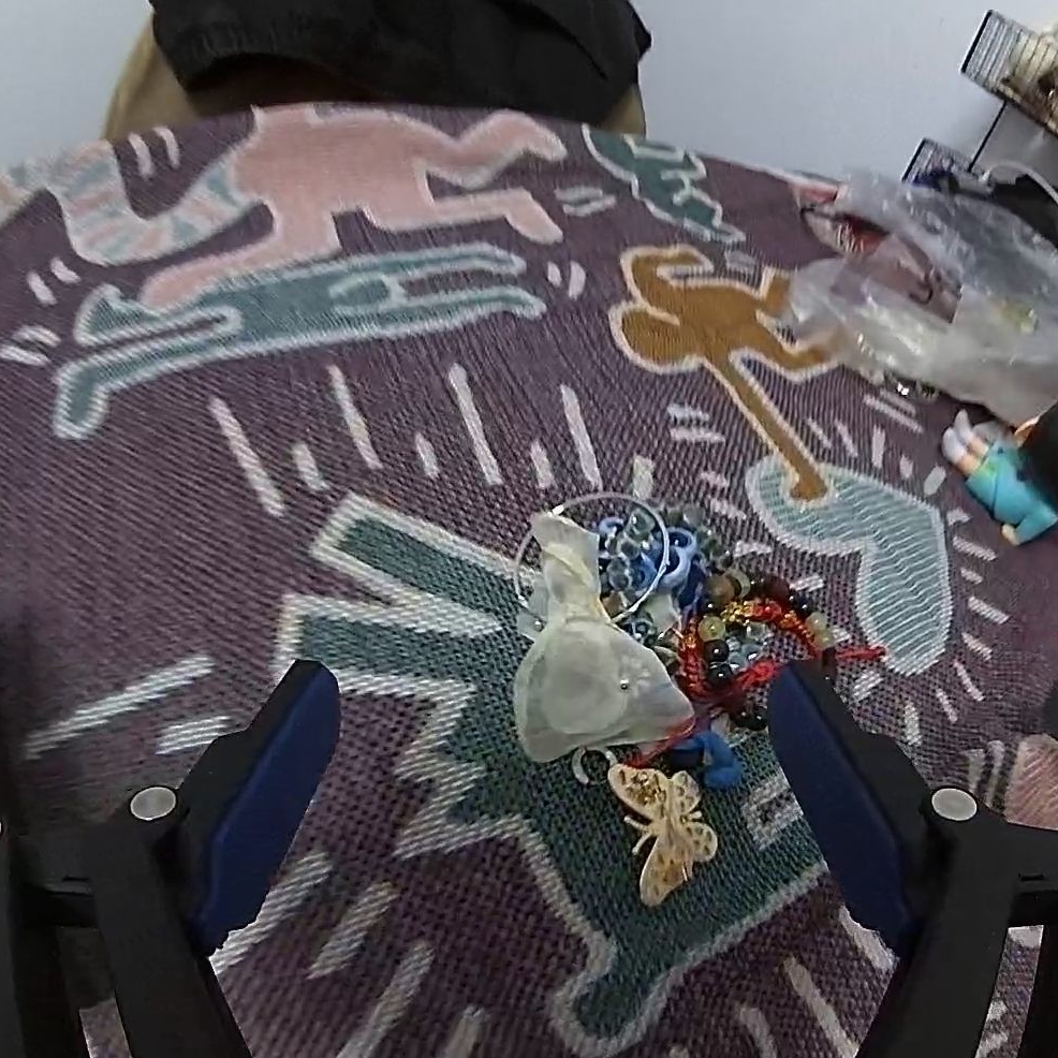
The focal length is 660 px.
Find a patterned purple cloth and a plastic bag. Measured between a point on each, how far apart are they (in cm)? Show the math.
Patterned purple cloth: at (189, 438), depth ≈ 21.2 cm
Plastic bag: at (588, 685), depth ≈ 16.9 cm
Difference across the image ≈ 15.6 cm
Depth difference = 21.2 - 16.9 = 4.3 cm
Straight-line distance = sqrt(difference across the image^2 + depth difference^2) = sqrt(15.6^2 + 4.3^2) = 16.2 cm
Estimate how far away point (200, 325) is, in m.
0.248
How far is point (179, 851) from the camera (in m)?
0.064
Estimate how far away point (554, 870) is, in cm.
15.4
